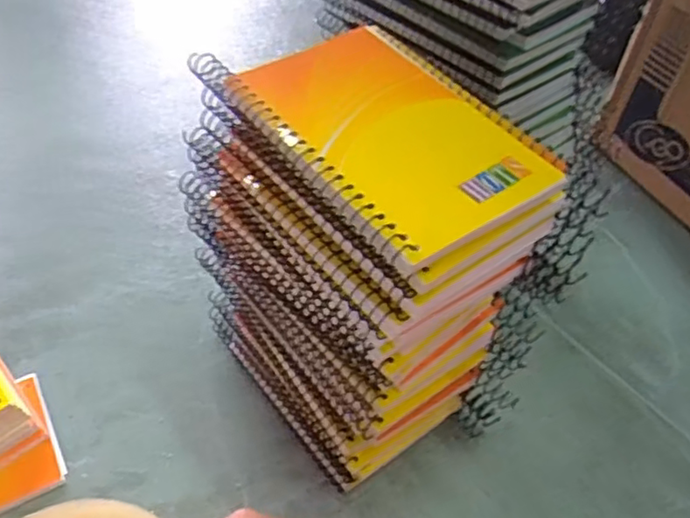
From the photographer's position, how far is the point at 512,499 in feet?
1.27

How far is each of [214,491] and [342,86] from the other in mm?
249

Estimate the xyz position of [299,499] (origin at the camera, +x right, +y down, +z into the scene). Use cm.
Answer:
(-2.7, 14.3, 38.3)

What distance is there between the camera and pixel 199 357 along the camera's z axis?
1.435 feet

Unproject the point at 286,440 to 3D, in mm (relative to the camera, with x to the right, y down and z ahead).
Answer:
(-37, 114, 403)

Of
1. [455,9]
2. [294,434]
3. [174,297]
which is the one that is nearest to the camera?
[455,9]

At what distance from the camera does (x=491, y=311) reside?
1.129 feet

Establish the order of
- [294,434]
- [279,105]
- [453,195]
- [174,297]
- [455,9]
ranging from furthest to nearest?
1. [174,297]
2. [294,434]
3. [455,9]
4. [279,105]
5. [453,195]

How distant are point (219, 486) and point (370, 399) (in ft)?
0.43

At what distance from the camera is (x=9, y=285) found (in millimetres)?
483

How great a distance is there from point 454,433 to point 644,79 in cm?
35.0

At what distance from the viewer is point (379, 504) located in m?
0.39

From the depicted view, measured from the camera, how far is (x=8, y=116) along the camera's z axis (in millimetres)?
625

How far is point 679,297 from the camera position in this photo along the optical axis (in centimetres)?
48.7

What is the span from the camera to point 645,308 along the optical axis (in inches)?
18.78

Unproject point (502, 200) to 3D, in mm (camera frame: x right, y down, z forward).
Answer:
(60, -22, 245)

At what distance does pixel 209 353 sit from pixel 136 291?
0.08m

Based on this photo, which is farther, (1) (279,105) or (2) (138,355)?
(2) (138,355)

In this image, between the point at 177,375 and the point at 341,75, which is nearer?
the point at 341,75

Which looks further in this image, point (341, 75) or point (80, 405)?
point (80, 405)

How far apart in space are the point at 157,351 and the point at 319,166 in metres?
0.25

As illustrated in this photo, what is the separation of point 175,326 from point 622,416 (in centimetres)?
31.0

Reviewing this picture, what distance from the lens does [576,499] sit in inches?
15.28
